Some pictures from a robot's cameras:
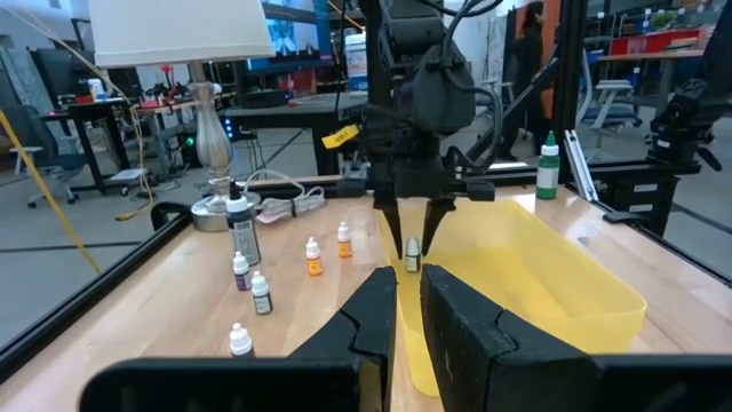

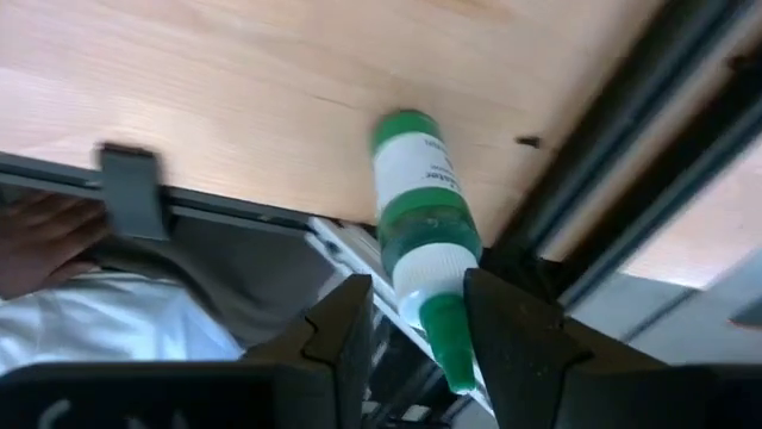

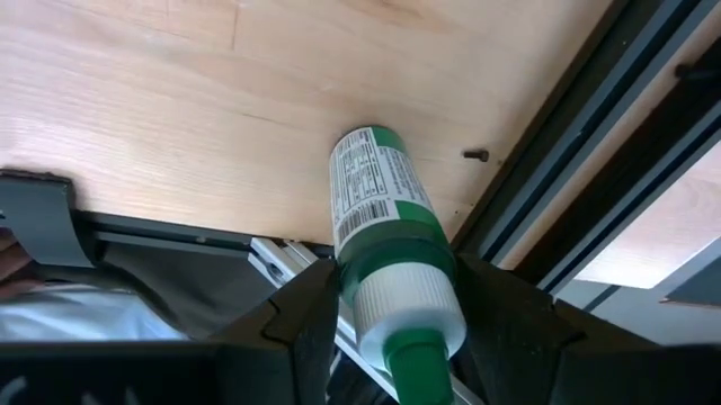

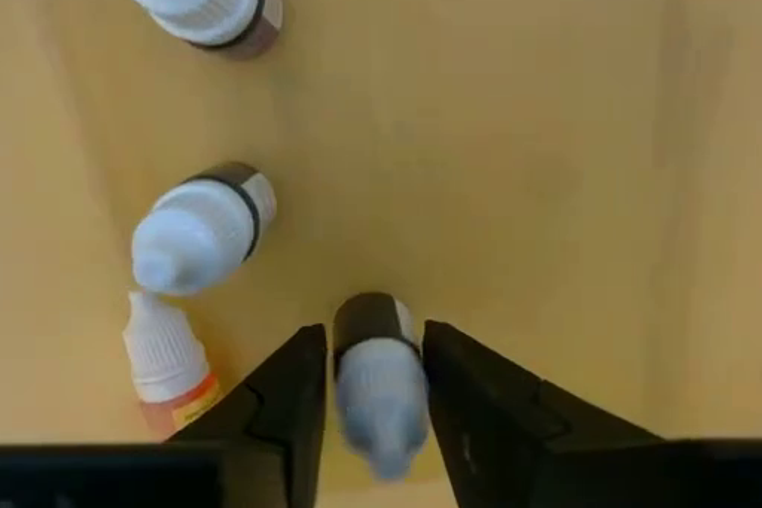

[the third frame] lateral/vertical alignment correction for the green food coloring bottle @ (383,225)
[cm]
Left: 0.5 cm, up: 1.5 cm.
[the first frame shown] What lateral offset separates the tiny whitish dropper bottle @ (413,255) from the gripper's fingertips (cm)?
Right: 4.3 cm.
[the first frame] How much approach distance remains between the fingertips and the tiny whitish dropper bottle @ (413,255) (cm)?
31.3 cm.
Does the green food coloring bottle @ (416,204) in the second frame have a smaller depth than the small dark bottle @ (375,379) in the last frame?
Nope.
